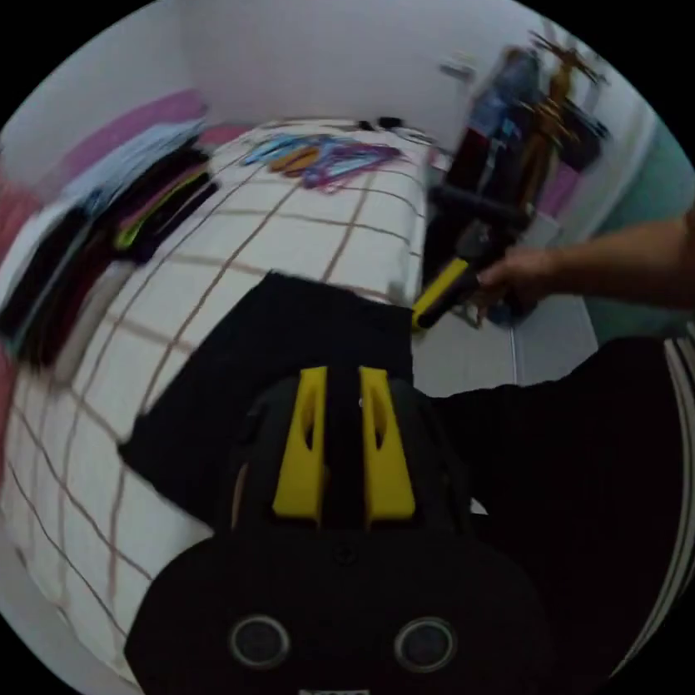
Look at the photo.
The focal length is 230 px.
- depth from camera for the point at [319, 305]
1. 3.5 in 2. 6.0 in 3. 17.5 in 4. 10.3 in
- 3.
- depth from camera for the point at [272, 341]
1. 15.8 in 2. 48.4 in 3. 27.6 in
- 1.
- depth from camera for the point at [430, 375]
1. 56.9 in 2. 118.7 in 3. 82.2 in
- 1.
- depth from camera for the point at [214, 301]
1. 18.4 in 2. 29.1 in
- 1.
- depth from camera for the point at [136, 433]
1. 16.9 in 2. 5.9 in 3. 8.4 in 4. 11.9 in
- 4.
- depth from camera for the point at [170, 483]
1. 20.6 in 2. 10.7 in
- 2.
